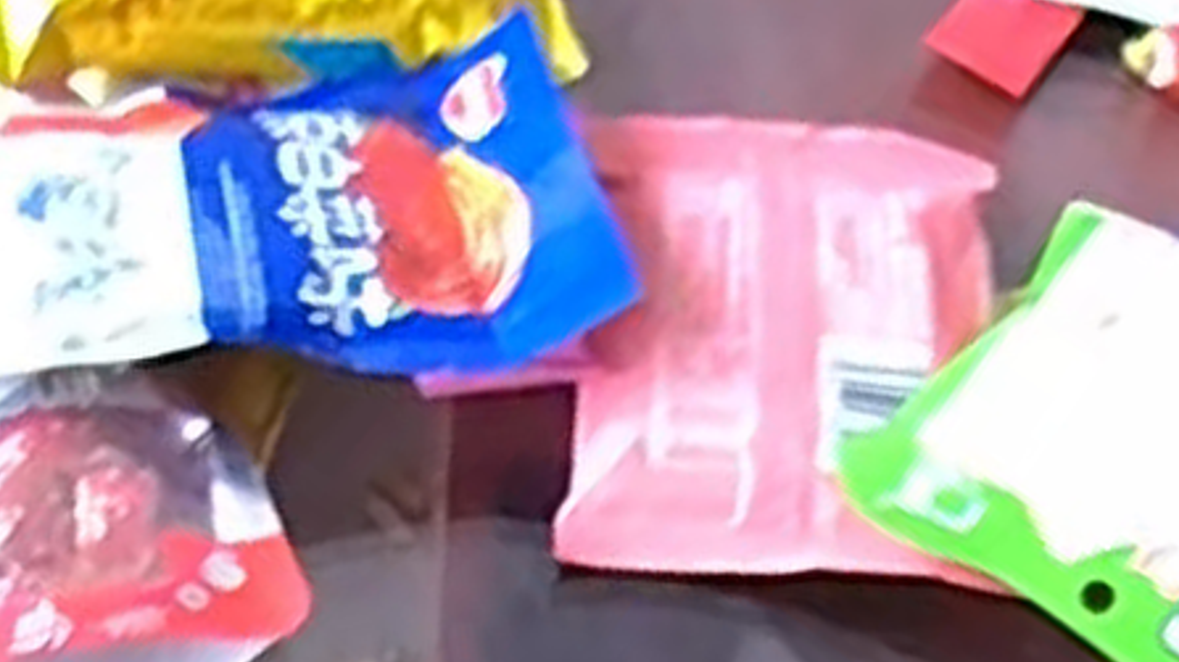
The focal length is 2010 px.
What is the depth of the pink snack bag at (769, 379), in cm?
50.6
